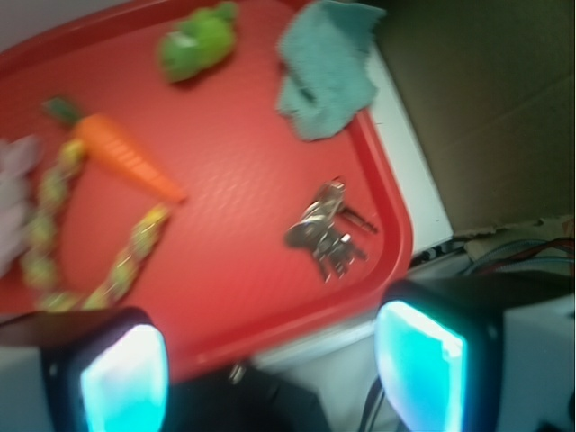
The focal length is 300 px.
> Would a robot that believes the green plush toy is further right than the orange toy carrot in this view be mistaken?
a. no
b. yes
a
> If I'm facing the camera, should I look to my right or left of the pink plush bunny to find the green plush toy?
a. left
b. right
a
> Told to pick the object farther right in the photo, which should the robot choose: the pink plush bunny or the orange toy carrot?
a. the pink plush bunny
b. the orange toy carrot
b
